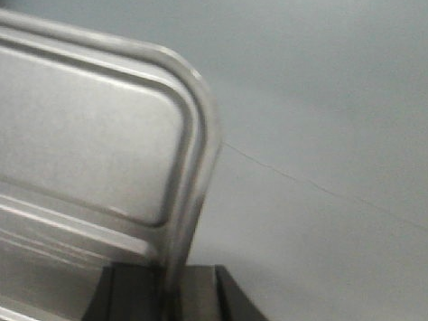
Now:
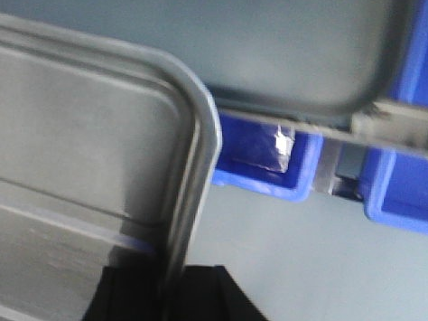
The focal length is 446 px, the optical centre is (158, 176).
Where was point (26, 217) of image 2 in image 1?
[22, 217]
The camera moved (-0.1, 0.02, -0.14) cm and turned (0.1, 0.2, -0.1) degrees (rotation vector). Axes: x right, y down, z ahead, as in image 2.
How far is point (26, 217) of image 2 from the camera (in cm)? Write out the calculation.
Match in image 1: (22, 217)
Lens distortion: small
Without the rotation = (22, 217) rotated by (-0.1, -0.2, 0.1) degrees = (20, 218)
Shift in x = 20 - 26 = -6 px, too small to triangulate
Depth by eye ≈ 12.3 cm
